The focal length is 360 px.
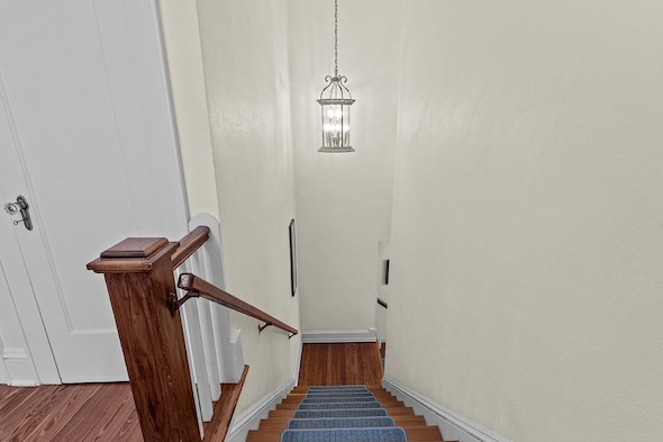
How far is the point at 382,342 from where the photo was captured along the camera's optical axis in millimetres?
6233

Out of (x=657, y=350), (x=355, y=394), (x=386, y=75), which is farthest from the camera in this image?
(x=386, y=75)

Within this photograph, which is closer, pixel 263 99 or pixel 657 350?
pixel 657 350

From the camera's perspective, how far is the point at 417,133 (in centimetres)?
243

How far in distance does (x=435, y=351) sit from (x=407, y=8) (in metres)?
2.38

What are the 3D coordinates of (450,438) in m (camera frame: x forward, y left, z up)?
(1.79, -0.60, -1.09)

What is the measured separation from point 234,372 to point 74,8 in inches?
60.9

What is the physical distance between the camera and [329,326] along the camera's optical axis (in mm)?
5587

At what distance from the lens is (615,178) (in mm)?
719

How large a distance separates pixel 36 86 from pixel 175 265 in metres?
0.93

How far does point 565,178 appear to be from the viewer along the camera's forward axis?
881 millimetres

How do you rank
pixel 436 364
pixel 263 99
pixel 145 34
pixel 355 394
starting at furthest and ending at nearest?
pixel 355 394 > pixel 263 99 > pixel 436 364 > pixel 145 34

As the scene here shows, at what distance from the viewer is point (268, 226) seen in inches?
109

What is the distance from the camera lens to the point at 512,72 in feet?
3.72

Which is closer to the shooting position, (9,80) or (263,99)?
(9,80)

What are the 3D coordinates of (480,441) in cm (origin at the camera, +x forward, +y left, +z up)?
(141, -60, -88)

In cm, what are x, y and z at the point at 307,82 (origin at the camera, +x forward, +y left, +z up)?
(443, 29, 169)

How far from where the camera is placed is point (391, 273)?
134 inches

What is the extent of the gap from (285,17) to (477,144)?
11.1ft

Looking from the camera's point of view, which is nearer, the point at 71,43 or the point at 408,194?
the point at 71,43

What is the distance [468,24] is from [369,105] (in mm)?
3086

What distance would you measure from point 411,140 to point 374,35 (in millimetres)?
2324

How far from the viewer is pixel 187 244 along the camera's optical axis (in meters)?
1.25
